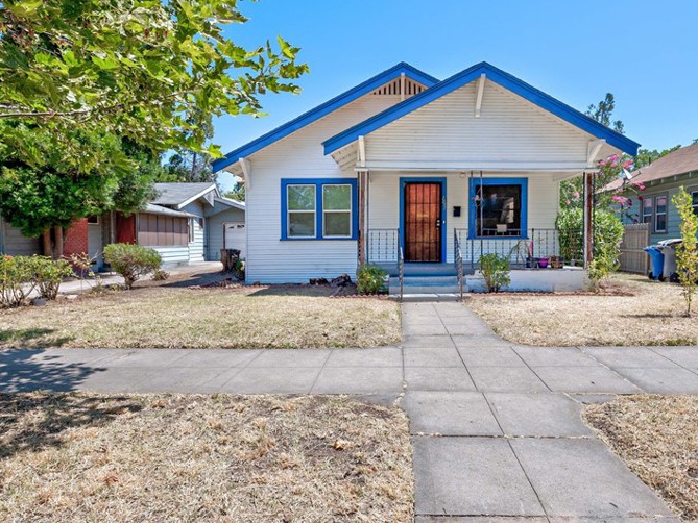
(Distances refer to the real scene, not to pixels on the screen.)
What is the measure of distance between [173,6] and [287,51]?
1214 mm

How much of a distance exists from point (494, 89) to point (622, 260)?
1073 cm

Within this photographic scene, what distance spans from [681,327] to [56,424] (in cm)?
802

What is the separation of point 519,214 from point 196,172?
174 feet

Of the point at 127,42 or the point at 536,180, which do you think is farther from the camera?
the point at 536,180

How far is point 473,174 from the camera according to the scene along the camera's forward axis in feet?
43.2

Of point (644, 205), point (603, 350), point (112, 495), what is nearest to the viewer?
point (112, 495)

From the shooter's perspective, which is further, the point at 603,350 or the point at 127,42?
the point at 603,350

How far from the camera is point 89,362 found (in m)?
6.16

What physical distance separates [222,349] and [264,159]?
30.5 feet

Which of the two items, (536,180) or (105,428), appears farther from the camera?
(536,180)

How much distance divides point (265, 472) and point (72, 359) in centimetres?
423

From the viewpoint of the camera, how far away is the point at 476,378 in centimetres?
495

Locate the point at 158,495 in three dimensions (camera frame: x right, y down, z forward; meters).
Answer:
(-1.08, 1.36, 2.91)

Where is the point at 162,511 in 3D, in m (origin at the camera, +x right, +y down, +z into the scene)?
(-1.00, 1.37, 2.74)

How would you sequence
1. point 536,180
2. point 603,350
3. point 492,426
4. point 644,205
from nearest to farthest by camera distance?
point 492,426
point 603,350
point 536,180
point 644,205

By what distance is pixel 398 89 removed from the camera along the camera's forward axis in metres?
14.9

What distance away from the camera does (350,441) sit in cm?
350

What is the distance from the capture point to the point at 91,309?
407 inches

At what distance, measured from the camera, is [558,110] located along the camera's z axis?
11.7 meters

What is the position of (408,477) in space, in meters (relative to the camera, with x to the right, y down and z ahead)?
(0.38, 1.37, 2.96)

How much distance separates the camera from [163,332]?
25.0ft

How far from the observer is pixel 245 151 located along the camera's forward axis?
14.3 meters
